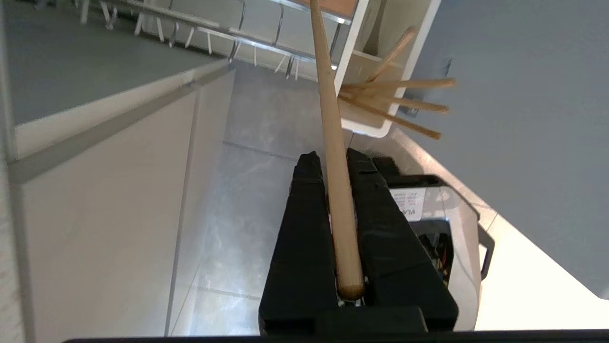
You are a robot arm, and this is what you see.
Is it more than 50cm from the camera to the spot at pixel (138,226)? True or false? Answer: False
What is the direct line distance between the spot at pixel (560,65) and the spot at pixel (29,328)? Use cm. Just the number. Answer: 48.3
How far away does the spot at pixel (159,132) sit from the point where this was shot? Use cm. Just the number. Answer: 37.0
